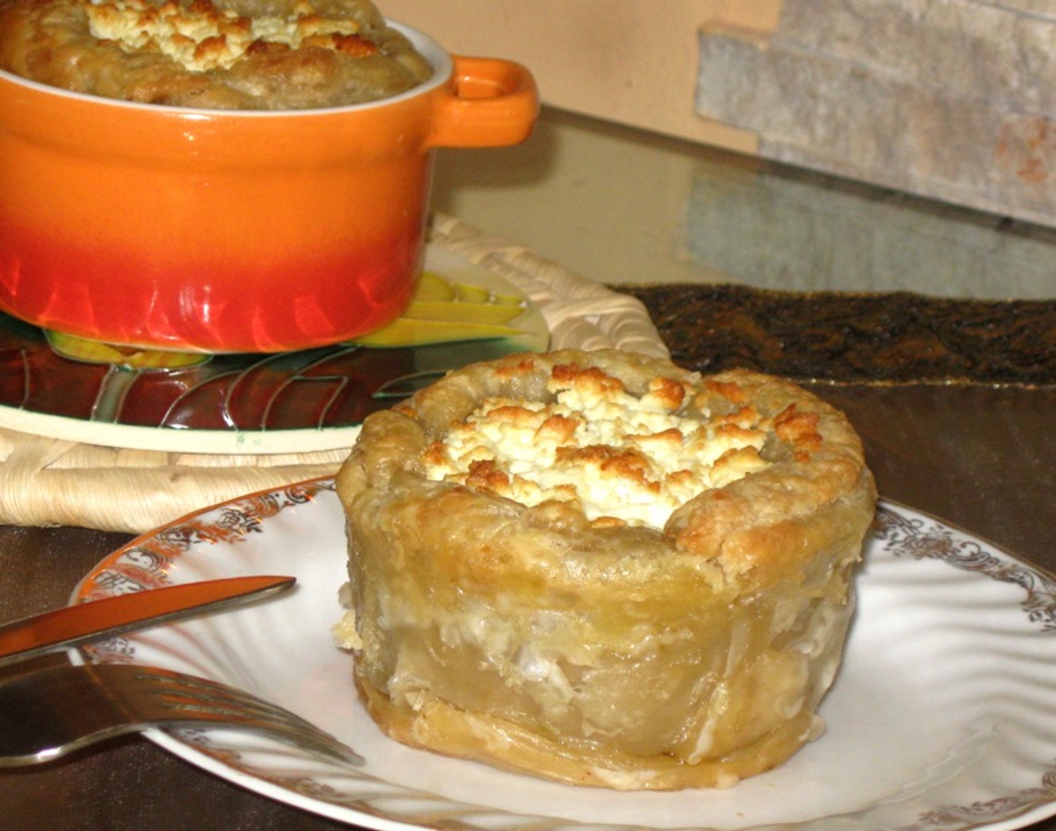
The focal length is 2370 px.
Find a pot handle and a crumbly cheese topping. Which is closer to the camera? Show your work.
Pot handle: pixel (486, 105), depth ~ 60.3 cm
Crumbly cheese topping: pixel (599, 448), depth ~ 45.9 cm
Depths: 45.9 < 60.3
Answer: crumbly cheese topping
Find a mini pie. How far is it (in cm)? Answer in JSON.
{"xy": [603, 567], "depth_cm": 42.4}
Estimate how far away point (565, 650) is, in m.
0.431
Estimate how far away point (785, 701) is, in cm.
44.8
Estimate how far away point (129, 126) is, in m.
0.539
